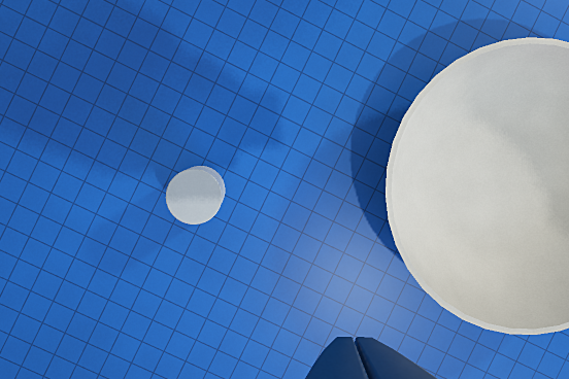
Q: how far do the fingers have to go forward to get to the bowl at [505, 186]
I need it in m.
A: 0.137 metres
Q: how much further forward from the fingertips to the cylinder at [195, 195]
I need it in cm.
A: 10.1 centimetres
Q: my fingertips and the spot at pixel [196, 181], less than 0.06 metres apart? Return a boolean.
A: False
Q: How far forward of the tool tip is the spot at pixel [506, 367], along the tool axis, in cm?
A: 12.1 centimetres
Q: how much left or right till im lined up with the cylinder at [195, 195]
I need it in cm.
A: Left: 6.1 centimetres
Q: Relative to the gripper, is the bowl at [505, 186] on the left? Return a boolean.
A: False
